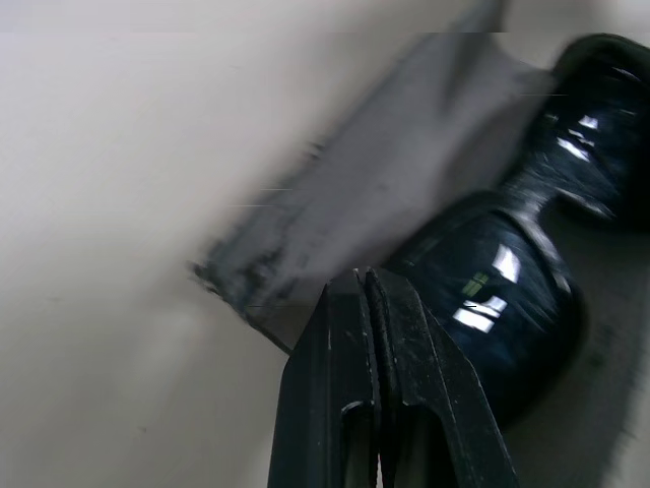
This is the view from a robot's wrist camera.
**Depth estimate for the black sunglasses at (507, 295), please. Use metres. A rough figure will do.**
Approximately 0.10 metres

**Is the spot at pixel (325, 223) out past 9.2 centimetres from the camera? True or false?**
True

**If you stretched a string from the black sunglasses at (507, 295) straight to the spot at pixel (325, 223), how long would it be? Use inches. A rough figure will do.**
Approximately 2 inches

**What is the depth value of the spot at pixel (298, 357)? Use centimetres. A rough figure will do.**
Approximately 7 centimetres

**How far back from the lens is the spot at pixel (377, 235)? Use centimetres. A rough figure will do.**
Approximately 12 centimetres

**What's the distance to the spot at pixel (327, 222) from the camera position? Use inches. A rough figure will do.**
Approximately 5 inches

